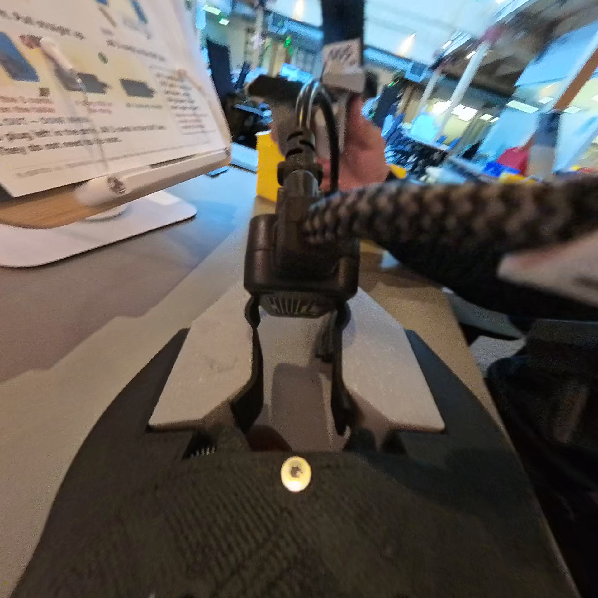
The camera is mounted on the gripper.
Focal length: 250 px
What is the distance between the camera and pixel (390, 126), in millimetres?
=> About 4854 millimetres from the camera.
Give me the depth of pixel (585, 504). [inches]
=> 9 inches, roughly.
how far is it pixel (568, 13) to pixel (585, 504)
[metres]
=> Straight line: 7.23 metres.
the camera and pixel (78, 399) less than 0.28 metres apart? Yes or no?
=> Yes
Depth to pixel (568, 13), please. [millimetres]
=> 3970 millimetres from the camera.
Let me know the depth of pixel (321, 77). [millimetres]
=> It's about 167 millimetres away.
